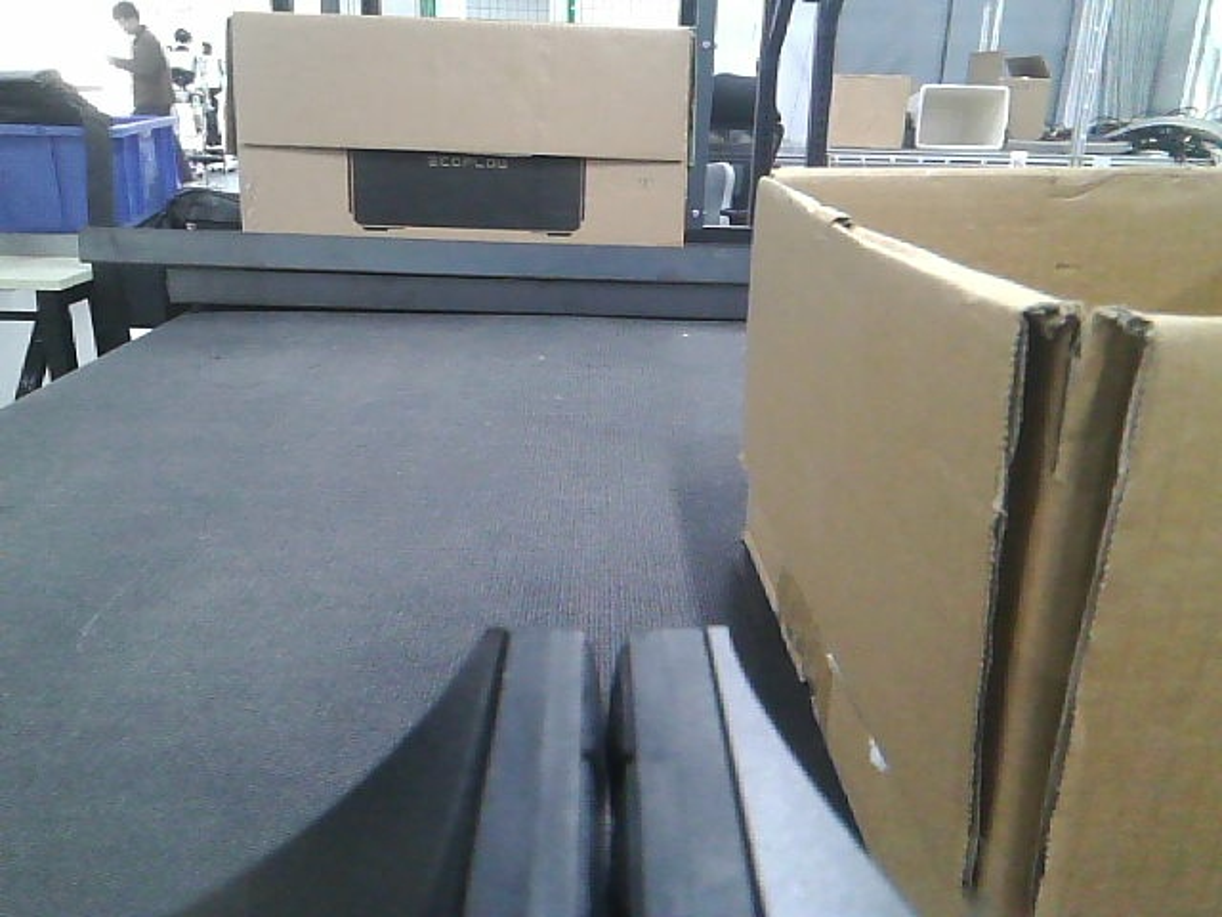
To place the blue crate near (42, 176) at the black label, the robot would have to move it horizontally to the right in the image.
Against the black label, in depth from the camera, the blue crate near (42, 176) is farther.
